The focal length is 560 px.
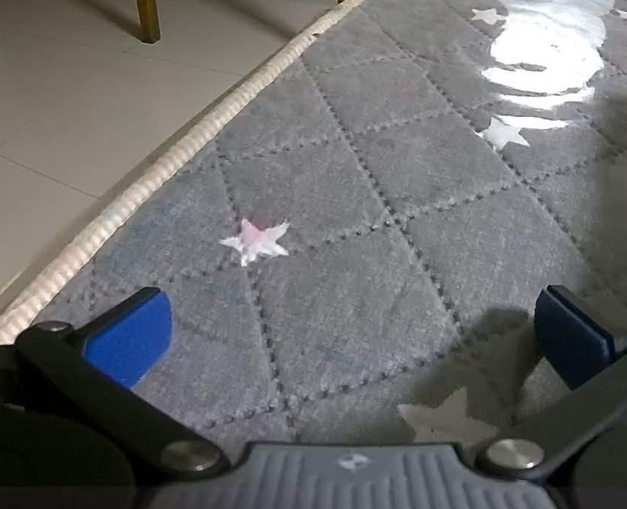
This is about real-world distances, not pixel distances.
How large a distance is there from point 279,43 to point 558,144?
1629 millimetres

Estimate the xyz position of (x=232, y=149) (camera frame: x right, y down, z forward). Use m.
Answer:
(-0.033, -0.041, 0.217)

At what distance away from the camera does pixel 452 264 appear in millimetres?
172

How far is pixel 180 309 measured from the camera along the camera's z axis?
166mm

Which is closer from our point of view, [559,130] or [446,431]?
[446,431]

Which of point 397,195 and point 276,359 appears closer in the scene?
point 276,359

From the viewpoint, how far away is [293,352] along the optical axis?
15.4cm

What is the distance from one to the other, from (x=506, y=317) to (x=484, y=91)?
129 mm

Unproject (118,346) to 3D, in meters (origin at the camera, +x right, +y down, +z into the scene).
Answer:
(-0.043, 0.021, 0.116)

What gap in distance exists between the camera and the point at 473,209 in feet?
0.619

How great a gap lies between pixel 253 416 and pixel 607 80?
234 mm

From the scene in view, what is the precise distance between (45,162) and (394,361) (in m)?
1.399

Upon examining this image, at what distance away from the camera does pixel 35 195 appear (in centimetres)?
123.4

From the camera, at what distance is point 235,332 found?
15.9cm

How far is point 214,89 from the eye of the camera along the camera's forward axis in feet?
4.975

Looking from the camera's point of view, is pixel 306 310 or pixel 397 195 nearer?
pixel 306 310

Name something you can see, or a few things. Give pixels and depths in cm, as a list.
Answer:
- grey star-quilted table cover (388, 171): 20.5 cm

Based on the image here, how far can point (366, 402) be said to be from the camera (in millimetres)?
142
